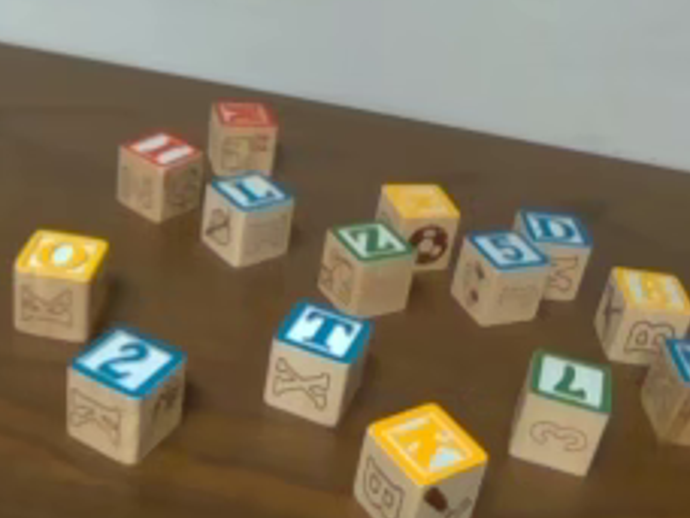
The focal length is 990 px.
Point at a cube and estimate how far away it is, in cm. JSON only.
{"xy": [316, 361], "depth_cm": 35.0}
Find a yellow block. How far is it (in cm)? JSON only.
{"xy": [425, 437], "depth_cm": 31.5}
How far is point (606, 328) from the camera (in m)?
0.42
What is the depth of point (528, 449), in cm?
36.1
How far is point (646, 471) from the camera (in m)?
0.37
